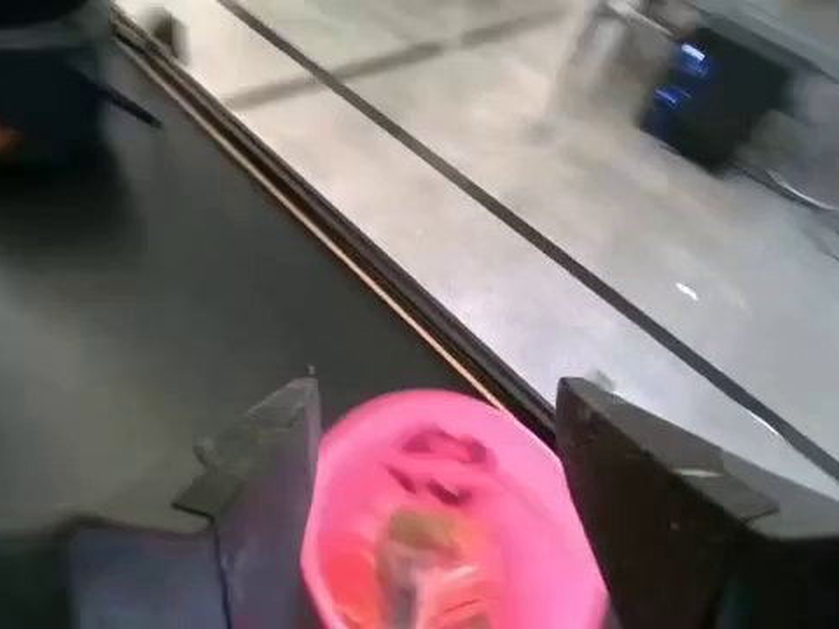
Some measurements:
Measured left/right from the fingertips, the bowl at x=451, y=507 sits 0.032 metres to the right.
For the fingertips to be even with the bowl at x=451, y=507, the arm must advance 0.200 metres.
The up/down offset of the bowl at x=451, y=507 from the tool axis, in the tool frame, is 0.188 metres down.
